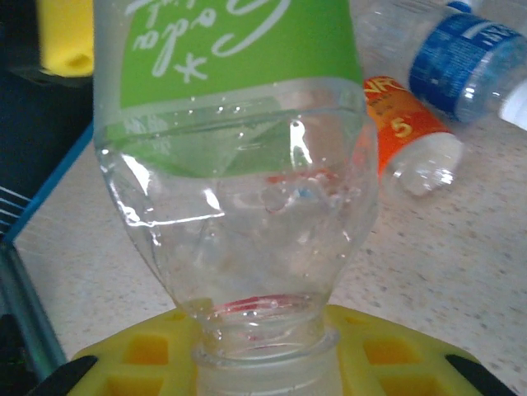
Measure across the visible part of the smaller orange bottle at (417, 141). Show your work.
True span ≈ 7.3 cm
Opposite edges: (408, 91), (427, 193)
Span in the image = √((427 − 408)² + (193 − 91)²) = 104 px
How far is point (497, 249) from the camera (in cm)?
20.2
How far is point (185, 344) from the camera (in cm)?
6.9
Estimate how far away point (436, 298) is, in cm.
20.6
